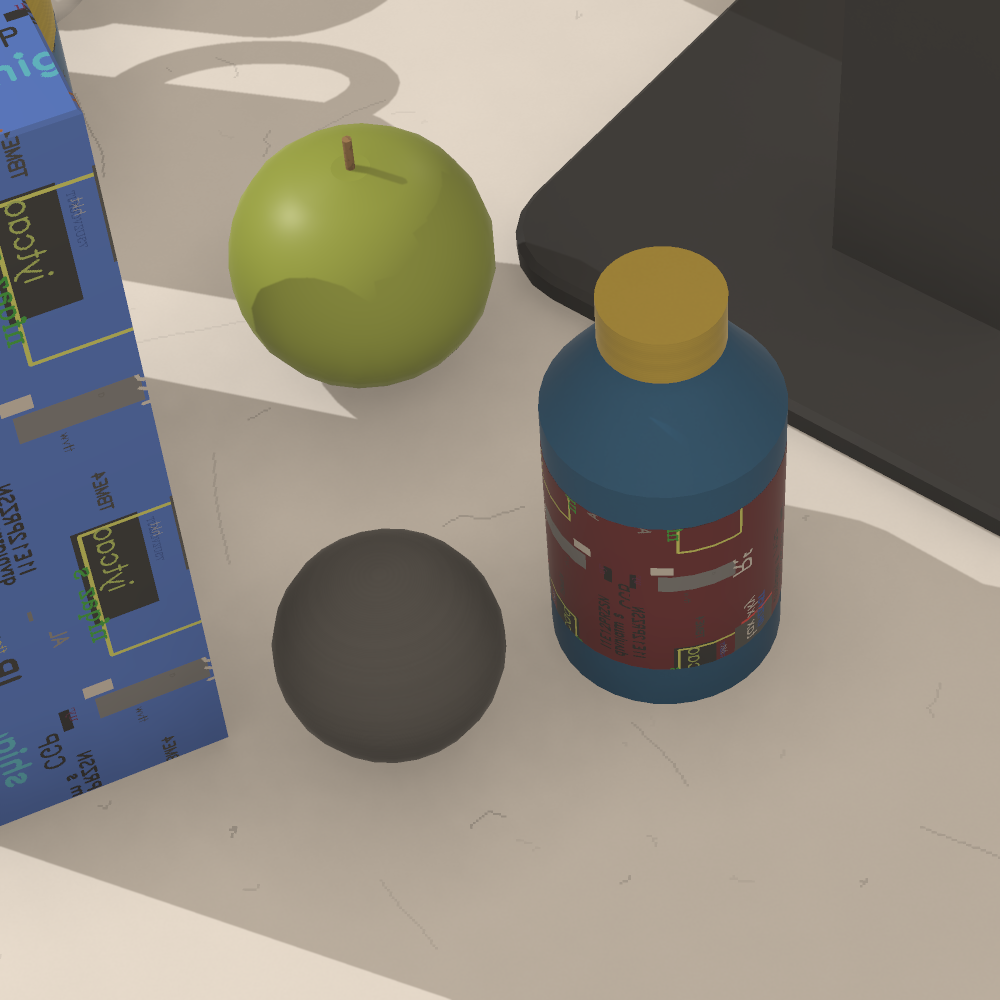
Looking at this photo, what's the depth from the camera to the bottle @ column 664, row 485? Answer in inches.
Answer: 25
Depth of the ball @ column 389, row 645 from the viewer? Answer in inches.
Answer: 26
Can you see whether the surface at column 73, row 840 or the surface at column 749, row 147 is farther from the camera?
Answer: surface at column 749, row 147
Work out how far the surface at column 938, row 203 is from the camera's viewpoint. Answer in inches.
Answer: 29
